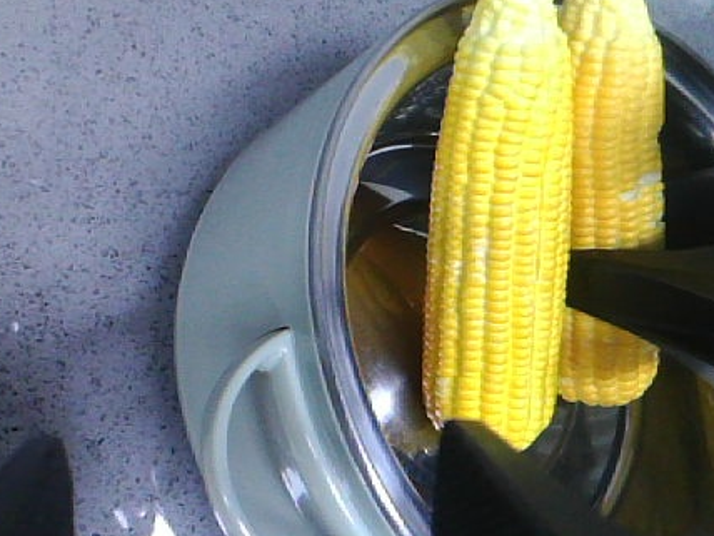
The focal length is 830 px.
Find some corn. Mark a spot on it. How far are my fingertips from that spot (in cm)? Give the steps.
Where the fingertips would meet: pixel (250, 482), depth ≈ 12.0 cm
Corn: pixel (499, 176), depth ≈ 26.5 cm
Forward = object depth - fingertip depth = 26.5 - 12.0 = 14.5 cm
Right of the fingertips ≈ 8.0 cm
Down from the fingertips ≈ -6.2 cm
Total distance = √(forward² + right² + down²) = √(14.5² + 8.0² + (-6.2)²) = 17.7 cm
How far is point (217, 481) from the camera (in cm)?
21.7
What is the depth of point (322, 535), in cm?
23.9
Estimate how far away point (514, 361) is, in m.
0.287
